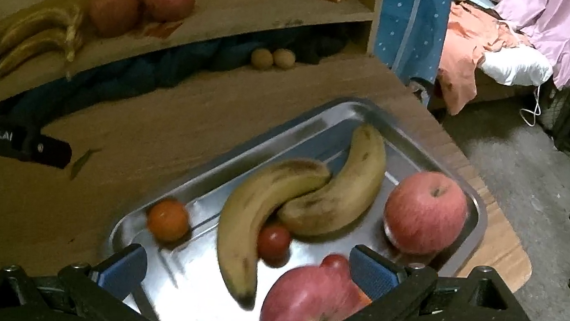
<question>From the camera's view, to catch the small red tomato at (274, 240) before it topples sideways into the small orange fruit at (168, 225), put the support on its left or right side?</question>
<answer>left</answer>
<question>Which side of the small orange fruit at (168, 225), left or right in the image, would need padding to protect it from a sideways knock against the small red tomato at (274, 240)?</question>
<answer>right</answer>
